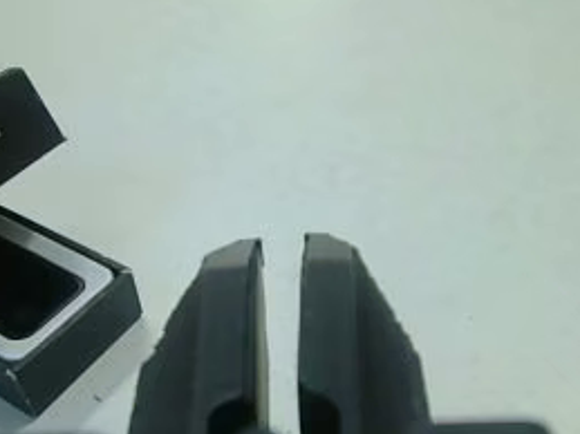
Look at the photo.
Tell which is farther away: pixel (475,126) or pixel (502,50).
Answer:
pixel (502,50)
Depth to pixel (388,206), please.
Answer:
about 263 millimeters
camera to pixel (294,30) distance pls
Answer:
about 375 millimeters
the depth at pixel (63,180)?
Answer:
about 275 millimeters
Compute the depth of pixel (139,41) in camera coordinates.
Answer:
about 366 millimeters
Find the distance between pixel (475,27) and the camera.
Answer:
about 377 millimeters
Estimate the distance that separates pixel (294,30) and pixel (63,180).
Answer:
about 163 millimeters
